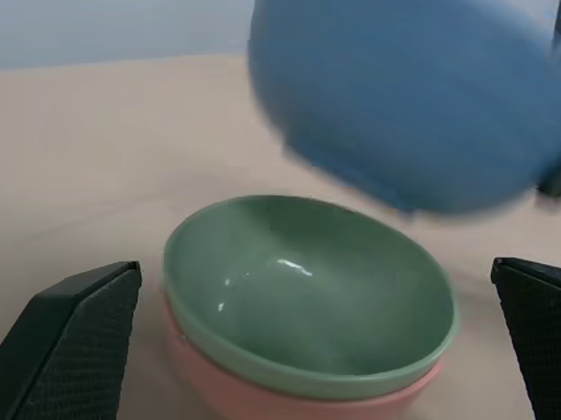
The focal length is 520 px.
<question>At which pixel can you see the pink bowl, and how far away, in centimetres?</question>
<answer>x=283, y=414, 18.1 cm</answer>
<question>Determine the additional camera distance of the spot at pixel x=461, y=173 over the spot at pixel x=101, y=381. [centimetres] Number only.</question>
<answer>9.2</answer>
